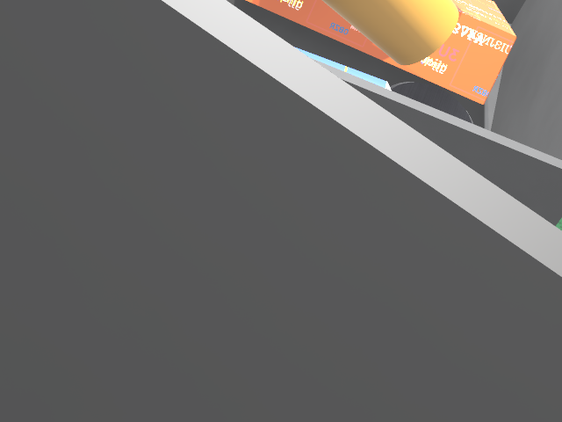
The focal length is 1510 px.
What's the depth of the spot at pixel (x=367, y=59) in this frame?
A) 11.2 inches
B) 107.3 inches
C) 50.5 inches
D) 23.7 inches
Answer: C
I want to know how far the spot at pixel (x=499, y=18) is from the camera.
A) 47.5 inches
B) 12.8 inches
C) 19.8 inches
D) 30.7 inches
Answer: A
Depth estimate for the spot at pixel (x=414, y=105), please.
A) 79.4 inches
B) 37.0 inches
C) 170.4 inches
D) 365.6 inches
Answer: B
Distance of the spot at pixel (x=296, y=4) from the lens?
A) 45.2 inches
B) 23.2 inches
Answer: A
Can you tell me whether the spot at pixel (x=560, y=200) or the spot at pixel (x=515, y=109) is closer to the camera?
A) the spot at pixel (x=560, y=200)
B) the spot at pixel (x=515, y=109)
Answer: A
